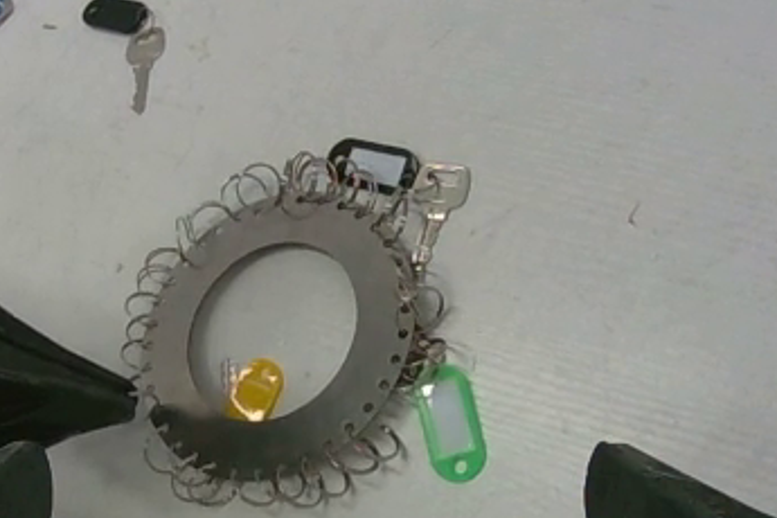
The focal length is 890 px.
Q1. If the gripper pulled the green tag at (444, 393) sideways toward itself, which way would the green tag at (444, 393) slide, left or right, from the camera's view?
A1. left

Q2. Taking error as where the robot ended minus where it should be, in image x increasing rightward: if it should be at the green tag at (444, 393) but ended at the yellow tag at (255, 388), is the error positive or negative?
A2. negative

